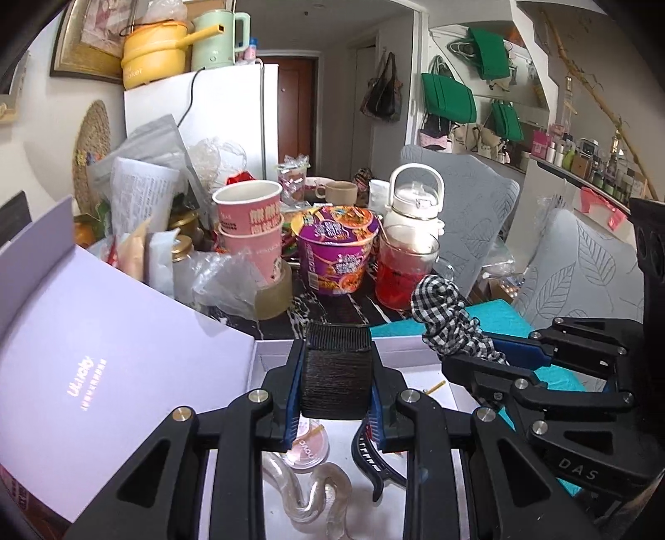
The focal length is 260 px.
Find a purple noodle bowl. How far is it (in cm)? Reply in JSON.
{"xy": [337, 254], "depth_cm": 35.0}
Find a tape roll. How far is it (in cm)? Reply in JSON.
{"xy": [274, 295], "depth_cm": 35.5}
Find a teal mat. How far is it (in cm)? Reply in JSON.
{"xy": [499, 320], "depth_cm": 33.7}
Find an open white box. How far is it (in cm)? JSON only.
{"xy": [399, 347], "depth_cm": 26.0}
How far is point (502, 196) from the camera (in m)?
0.492
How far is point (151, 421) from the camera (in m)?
0.125
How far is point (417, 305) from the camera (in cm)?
14.0
